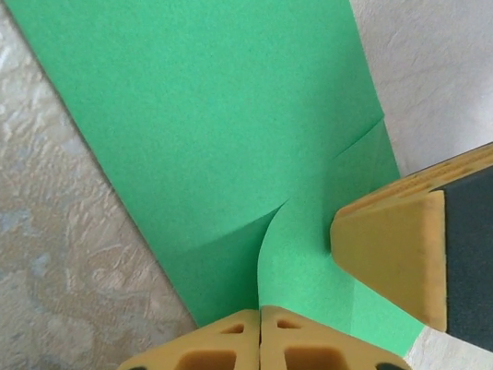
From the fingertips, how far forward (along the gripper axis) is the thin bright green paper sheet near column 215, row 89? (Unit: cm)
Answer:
3
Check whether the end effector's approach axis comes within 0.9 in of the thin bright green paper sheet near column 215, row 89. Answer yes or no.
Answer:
no
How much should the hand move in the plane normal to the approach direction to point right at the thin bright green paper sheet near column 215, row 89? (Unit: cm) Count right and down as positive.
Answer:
-1, -5
